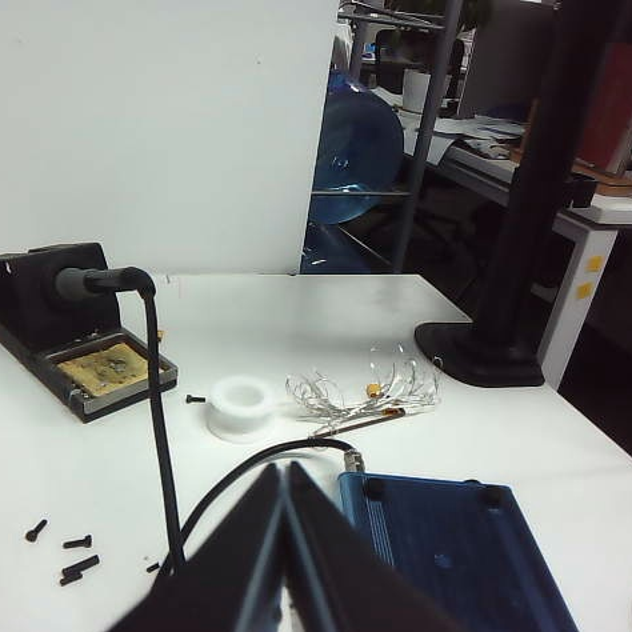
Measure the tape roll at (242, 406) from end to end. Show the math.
Real size ≈ 4.3 cm
Endpoints: (208, 409), (274, 409)
Size in the image = 274 - 208 = 66 px
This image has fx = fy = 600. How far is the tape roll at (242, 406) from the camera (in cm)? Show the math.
Distance from the camera = focal length × real size / size in the image = 600 × 4.3 / 66 = 39.1 cm
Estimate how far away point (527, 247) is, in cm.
48.8
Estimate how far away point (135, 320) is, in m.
0.520
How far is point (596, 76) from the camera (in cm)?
41.5
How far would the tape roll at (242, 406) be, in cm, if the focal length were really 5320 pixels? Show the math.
Distance from the camera = focal length × real size / size in the image = 5320 × 4.3 / 66 = 346.6 cm
